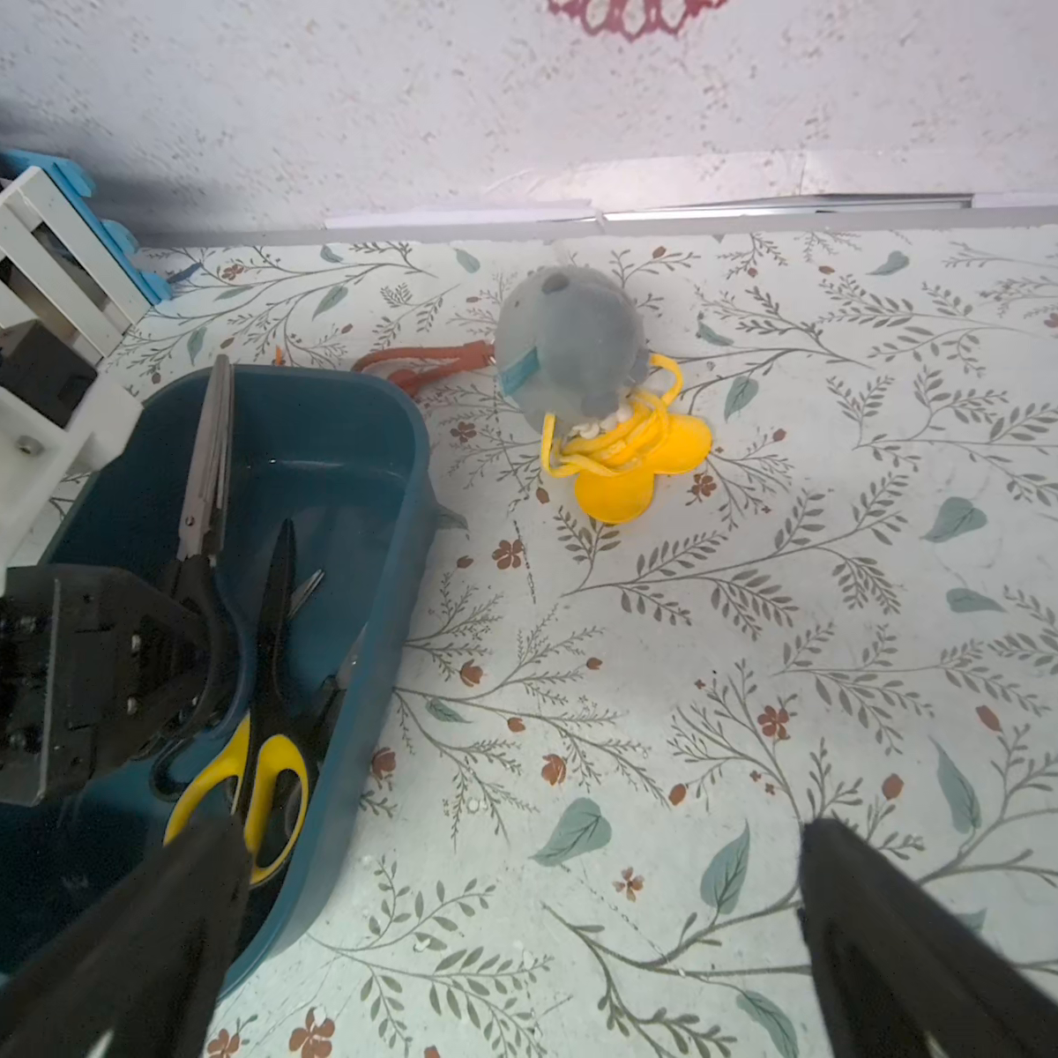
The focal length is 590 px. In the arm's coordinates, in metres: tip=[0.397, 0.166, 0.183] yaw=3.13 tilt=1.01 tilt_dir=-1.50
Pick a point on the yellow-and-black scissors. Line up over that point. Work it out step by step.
Yellow-and-black scissors: at (262, 758)
Where the gripper would land: (578, 884)
Offset right in the image ~ -0.139 m
Offset up in the image ~ 0.044 m
Image right, in the arm's axes = (cos(yaw), sin(yaw)) = (cos(3.13), sin(3.13)) = (-1.000, 0.012)
Image up, in the arm's axes = (-sin(yaw), cos(yaw)) = (-0.012, -1.000)
Move = offset right * image right + offset up * image up = -0.139 * (-1.000, 0.012) + 0.044 * (-0.012, -1.000) = (0.138, -0.046) m
Goal = tip + move = (0.397, 0.166) + (0.138, -0.046) = (0.535, 0.120) m
Length of the move = sqrt(0.138**2 + (-0.046)**2) = 0.145 m
Already lined up (within 0.02 m)? 0.145 >= 0.02, so no
